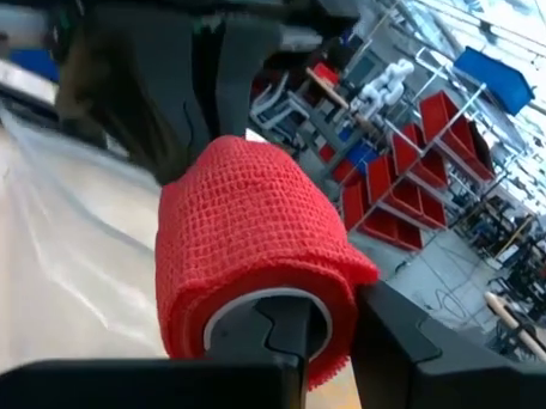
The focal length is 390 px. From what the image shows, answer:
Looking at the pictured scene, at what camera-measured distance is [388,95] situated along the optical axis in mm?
3266

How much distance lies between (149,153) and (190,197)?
41mm

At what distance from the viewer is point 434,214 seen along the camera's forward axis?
11.112ft

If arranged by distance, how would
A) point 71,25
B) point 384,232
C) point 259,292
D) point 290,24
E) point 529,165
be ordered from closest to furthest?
point 259,292 → point 71,25 → point 290,24 → point 384,232 → point 529,165

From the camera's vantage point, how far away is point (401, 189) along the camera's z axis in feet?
10.282

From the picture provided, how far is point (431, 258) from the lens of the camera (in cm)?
401.6

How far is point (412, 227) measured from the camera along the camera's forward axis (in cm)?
344.9

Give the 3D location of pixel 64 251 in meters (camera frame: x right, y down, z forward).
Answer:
(-0.216, 0.049, 0.410)

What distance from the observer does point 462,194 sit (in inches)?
149.15

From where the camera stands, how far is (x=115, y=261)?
444mm

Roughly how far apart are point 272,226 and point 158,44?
0.071 metres

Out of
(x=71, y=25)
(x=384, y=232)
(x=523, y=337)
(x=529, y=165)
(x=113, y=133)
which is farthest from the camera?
(x=529, y=165)

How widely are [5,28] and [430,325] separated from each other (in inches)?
5.25

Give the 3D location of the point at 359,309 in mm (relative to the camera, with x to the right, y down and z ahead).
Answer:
(19, 23, 83)

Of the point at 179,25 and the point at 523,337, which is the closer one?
the point at 179,25

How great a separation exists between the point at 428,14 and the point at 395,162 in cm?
262.6

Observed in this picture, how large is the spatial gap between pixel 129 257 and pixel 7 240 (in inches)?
4.82

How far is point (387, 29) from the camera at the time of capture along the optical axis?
15.681 ft

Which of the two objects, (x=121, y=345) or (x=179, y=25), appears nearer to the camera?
(x=179, y=25)

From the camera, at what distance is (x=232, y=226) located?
0.089 m

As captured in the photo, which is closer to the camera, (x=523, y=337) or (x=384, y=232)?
(x=523, y=337)

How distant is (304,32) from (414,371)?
0.161 meters

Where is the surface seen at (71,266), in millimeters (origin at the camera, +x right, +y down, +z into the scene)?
(-205, 63, 402)
